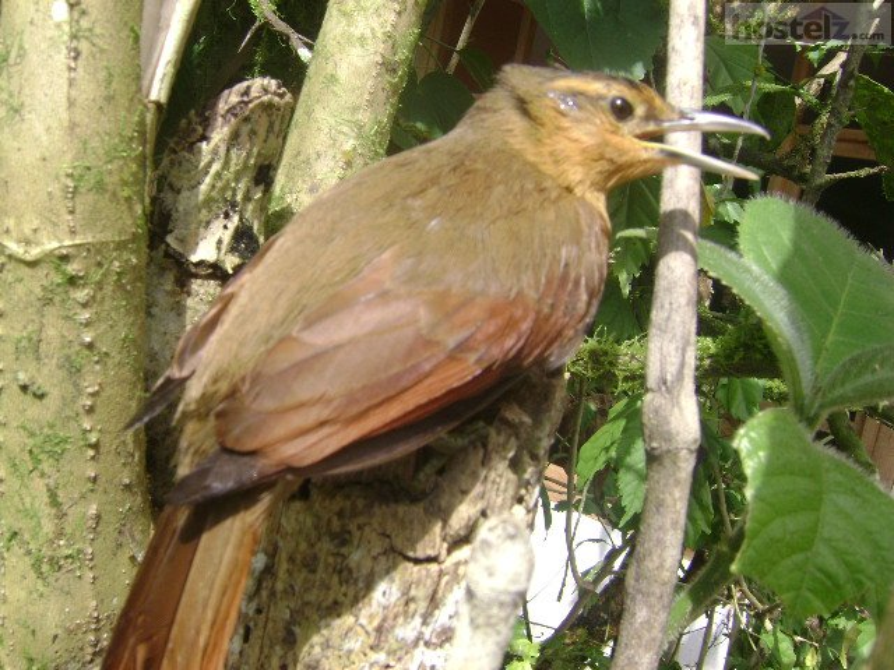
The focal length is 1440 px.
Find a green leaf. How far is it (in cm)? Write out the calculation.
Location: (768, 313)
Edges: (706, 240), (812, 384)
Span in the image = sqrt((812 - 706)^2 + (384 - 240)^2) = 179 px
Actual span: about 3.8 cm
Depth = focal length * actual span / span in the image = 1440 * 3.8 / 179 = 30.6 cm
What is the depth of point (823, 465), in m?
0.28
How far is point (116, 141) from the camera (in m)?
0.32
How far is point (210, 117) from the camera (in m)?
0.35
